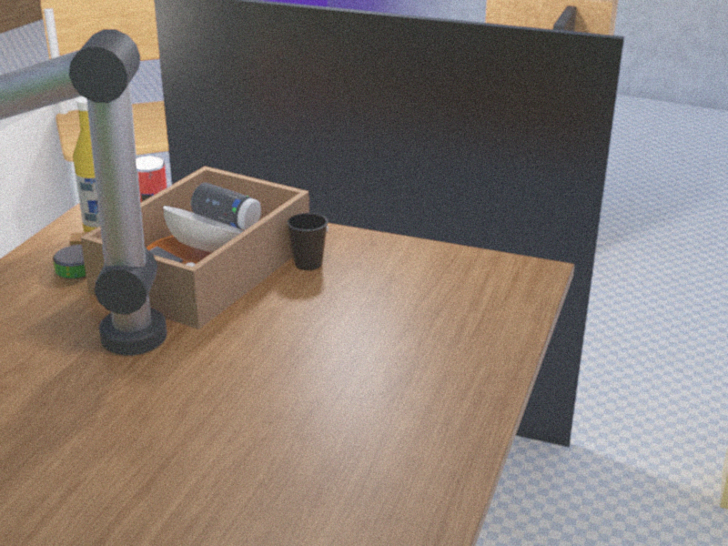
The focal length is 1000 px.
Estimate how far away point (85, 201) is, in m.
2.039
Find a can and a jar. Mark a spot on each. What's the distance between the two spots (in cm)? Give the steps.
Can: pixel (69, 262), depth ≈ 194.2 cm
Jar: pixel (225, 206), depth ≈ 194.3 cm
Gap in the image plane ≈ 32.1 cm
Depth gap = 194.3 − 194.2 = 0.1 cm
Distance = √(gap in the image plane² + depth gap²) = √(32.1² + 0.1²) = 32.1 cm
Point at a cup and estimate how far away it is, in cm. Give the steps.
Location: (308, 239)
Edges: (307, 213), (307, 270)
Size in the image = 270 − 213 = 57 px
Real size ≈ 11.6 cm
Depth = focal length × real size ÷ size in the image = 1000 × 11.6 ÷ 57 = 203.5 cm
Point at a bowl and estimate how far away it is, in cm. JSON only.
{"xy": [198, 230], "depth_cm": 186.1}
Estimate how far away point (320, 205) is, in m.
2.541
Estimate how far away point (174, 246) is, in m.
2.015
